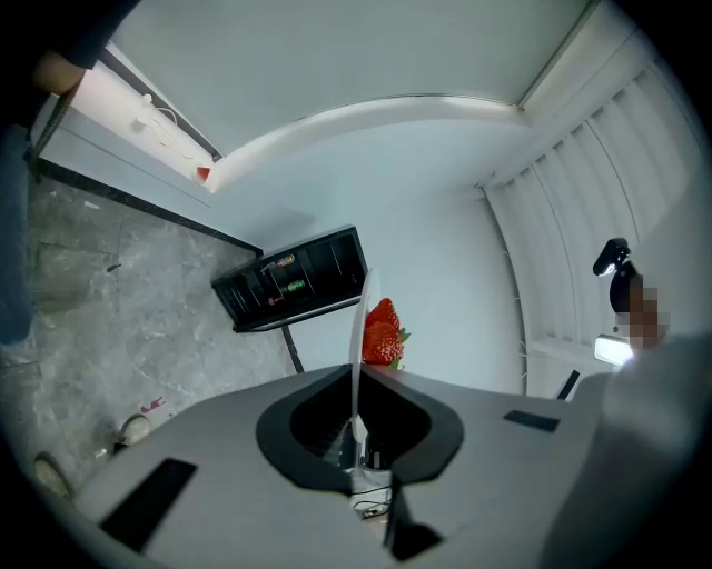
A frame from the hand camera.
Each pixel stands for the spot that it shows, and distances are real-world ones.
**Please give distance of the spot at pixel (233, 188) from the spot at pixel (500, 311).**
2.80m

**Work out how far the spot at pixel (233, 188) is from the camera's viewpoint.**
0.74m

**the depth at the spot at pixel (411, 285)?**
1.71m

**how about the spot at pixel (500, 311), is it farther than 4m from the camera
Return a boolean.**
false

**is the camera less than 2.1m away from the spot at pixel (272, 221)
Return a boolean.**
true

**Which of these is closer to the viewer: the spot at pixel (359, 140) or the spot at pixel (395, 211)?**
the spot at pixel (359, 140)

